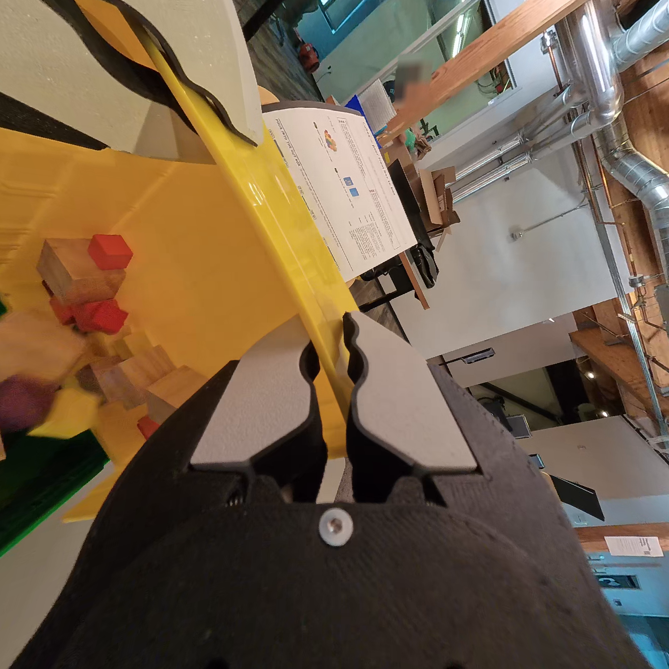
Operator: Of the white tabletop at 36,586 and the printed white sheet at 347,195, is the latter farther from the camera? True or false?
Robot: True
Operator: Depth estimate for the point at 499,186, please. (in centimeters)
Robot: 376.7
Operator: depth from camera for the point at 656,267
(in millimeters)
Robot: 3290
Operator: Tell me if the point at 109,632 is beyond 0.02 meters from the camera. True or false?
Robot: True
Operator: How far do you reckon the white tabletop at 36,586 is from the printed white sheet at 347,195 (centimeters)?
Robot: 62.2
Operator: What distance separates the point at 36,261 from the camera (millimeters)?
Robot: 231
